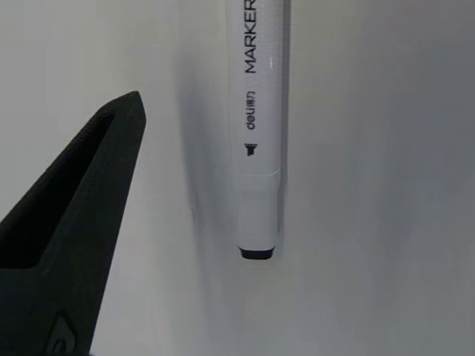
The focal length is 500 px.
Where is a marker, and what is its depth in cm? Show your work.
Pixel: (255, 84)
Edge pixels: (229, 51), (281, 51)
Span in the image = 281 - 229 = 52 px
Real span: about 1.4 cm
Depth = focal length * real span / span in the image = 500 * 1.4 / 52 = 13.5 cm
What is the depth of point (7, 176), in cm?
18.2
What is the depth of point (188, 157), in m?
0.174
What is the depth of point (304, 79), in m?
0.158
